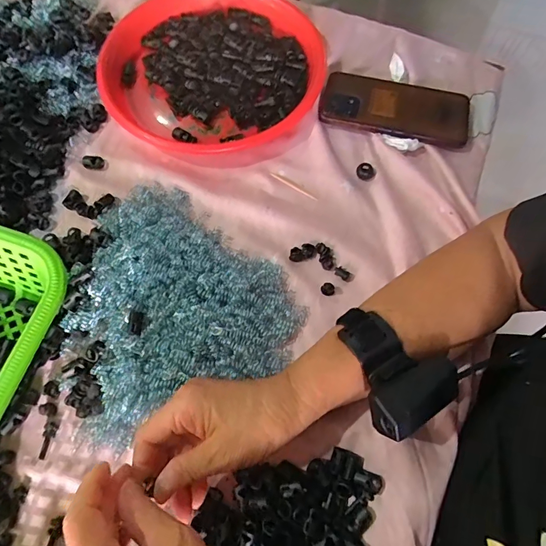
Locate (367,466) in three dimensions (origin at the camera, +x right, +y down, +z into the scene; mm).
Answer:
(75, 155, 319)

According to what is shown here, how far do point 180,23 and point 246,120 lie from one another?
0.178m

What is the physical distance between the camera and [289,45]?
0.490 metres

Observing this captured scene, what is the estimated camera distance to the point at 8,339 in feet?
1.132

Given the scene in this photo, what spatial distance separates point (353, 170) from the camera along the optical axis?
43.1cm

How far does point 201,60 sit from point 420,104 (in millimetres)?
256

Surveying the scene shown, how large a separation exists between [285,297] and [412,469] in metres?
0.175

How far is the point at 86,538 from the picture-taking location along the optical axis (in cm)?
21.9

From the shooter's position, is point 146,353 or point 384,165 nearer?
point 146,353

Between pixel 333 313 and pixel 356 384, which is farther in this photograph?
pixel 333 313

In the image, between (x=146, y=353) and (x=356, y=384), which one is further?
(x=146, y=353)

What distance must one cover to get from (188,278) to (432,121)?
320 mm

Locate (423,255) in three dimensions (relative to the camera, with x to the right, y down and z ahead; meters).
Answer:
(0.148, -0.018, 0.392)

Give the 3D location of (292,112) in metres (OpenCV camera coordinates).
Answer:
(0.022, -0.182, 0.453)

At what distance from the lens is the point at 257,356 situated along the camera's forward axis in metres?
0.351

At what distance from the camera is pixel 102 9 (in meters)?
0.515

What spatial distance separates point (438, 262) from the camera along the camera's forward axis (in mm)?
332

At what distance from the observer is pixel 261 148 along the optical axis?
44.0 cm

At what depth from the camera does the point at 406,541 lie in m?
0.289

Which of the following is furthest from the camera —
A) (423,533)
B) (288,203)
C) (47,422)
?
(288,203)

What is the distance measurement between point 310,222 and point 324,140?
10.2 centimetres

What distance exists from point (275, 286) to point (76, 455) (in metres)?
0.222

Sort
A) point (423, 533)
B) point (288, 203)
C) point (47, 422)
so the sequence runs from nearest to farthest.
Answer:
point (423, 533)
point (47, 422)
point (288, 203)
